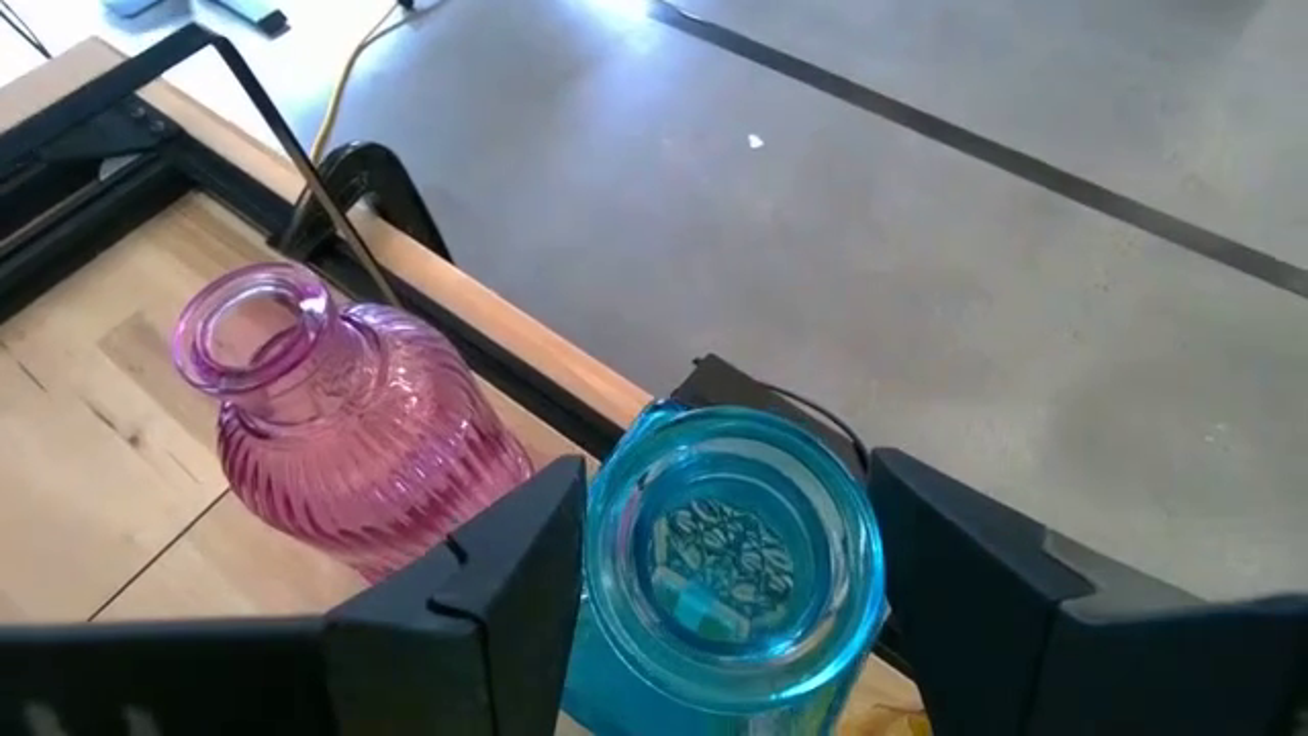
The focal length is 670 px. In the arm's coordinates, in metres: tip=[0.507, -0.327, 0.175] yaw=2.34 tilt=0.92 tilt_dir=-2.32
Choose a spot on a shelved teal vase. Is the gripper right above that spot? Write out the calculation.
Shelved teal vase: pixel (726, 553)
Going straight down, the gripper lands at: (731, 481)
Error right in the image: about -0.001 m
Error up in the image: about -0.012 m
Image right, in the arm's axes = (cos(yaw), sin(yaw)) = (cos(2.34), sin(2.34)) = (-0.696, 0.718)
Image up, in the arm's axes = (-sin(yaw), cos(yaw)) = (-0.718, -0.696)
Move = error right * image right + error up * image up = -0.001 * (-0.696, 0.718) + (-0.012) * (-0.718, -0.696) = (0.009, 0.008) m
Goal = tip + move = (0.507, -0.327) + (0.009, 0.008) = (0.516, -0.319) m
Distance to move = sqrt(0.009^2 + 0.008^2) = 0.012 m
Lined up (within 0.02 m)? 0.012 < 0.02, so yes
